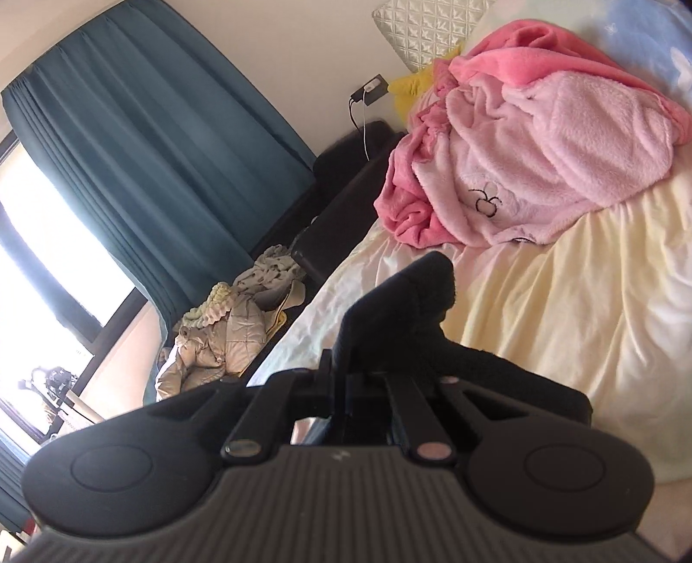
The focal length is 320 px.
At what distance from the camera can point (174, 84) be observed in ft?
4.366

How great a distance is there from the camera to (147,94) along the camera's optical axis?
1.254 meters

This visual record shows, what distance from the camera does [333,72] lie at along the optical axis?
3.924 ft

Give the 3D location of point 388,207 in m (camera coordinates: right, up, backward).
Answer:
(0.080, 0.117, -0.515)

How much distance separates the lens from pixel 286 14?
1.022m

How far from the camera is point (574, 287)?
26.4 cm

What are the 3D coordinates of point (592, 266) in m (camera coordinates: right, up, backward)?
(0.264, 0.013, -0.260)

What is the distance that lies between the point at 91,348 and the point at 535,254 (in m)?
1.823

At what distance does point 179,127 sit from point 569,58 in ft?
5.411

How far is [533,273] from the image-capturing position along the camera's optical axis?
324 mm

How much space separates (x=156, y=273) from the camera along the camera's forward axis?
4.266 ft

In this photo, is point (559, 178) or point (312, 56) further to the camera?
point (312, 56)

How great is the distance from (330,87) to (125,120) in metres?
1.026

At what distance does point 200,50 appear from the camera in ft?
4.502

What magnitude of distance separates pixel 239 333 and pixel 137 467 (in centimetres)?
103.7

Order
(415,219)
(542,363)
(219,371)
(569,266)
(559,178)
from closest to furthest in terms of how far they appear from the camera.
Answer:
(542,363) < (569,266) < (559,178) < (415,219) < (219,371)

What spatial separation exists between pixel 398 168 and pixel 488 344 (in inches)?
13.00

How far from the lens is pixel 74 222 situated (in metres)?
1.252

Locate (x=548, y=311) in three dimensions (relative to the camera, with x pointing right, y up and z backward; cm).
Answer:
(21.0, -3.3, -27.4)

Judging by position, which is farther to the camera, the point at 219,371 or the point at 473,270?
the point at 219,371

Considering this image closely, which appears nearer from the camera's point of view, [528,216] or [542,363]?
[542,363]

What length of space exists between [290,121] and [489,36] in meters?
1.427

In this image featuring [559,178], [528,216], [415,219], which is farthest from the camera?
[415,219]
